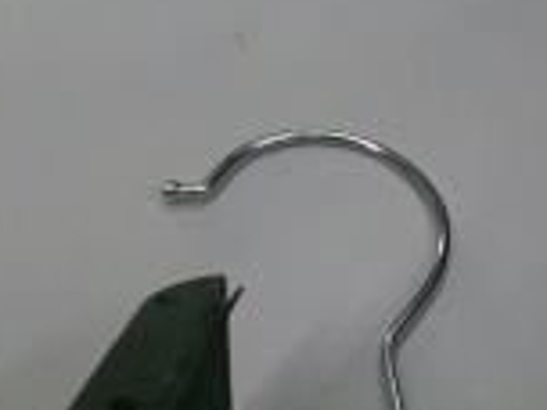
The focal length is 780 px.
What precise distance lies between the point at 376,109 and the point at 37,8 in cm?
7.7

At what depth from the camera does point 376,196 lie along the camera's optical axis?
0.497ft

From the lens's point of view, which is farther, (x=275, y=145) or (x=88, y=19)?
(x=88, y=19)

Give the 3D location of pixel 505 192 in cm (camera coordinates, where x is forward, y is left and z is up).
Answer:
(15.3, -4.6, 0.2)

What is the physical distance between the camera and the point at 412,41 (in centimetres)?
17.8

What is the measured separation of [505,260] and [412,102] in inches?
1.66

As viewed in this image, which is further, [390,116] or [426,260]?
[390,116]

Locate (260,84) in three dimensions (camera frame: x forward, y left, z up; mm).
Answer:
(169, 2, 25)

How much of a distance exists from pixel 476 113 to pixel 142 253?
0.08 m

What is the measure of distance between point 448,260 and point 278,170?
37 mm

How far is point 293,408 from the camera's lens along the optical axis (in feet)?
0.41

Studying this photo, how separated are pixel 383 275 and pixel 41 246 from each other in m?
0.06

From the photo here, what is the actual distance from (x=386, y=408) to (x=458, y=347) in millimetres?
18

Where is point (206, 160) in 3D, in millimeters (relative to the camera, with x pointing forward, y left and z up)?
(156, 13, 8)

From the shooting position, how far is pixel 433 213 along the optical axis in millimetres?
149

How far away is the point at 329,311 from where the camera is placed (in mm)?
136

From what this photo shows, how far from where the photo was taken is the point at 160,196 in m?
0.15

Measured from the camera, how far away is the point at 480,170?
0.513ft

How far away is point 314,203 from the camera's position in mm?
150

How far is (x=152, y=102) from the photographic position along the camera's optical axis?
6.49 inches
